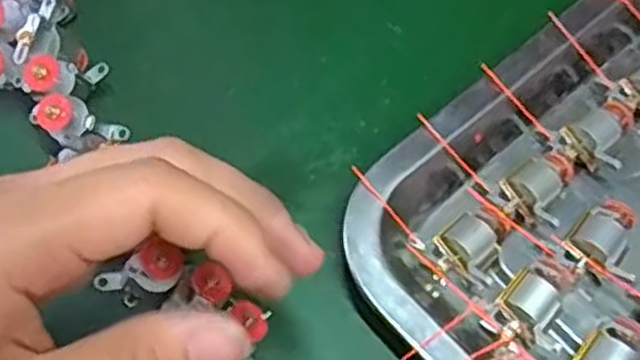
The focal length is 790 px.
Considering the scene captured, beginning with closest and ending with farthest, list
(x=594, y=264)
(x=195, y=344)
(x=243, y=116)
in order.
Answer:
1. (x=195, y=344)
2. (x=594, y=264)
3. (x=243, y=116)

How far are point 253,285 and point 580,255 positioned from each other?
13.5 centimetres

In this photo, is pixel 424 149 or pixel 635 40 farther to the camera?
pixel 635 40

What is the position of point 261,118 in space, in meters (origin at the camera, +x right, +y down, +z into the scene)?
(-0.023, -0.025, 0.312)

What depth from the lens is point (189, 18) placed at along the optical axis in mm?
329

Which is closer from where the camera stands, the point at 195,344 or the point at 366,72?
the point at 195,344

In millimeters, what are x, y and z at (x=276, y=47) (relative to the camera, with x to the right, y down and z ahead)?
(-18, -55, 327)

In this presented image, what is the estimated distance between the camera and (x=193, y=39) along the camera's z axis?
1.066ft

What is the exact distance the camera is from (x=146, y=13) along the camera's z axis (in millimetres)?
328

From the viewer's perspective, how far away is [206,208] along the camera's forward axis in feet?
0.594

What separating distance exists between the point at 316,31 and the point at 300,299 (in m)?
0.119

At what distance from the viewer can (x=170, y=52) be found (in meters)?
0.320

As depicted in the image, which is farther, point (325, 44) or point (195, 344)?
point (325, 44)

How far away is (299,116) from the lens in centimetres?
31.3

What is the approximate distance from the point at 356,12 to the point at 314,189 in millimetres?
86

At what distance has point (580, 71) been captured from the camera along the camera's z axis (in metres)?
0.322

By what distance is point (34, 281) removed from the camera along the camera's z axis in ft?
0.555

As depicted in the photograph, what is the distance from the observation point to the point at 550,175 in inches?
11.31

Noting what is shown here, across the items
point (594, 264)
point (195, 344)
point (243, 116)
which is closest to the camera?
point (195, 344)

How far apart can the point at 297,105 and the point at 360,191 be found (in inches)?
2.21

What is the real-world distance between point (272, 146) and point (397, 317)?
0.088 m

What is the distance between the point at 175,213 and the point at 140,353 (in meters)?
0.033

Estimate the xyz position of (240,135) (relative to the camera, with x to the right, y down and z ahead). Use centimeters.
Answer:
(-3.1, -1.7, 30.8)
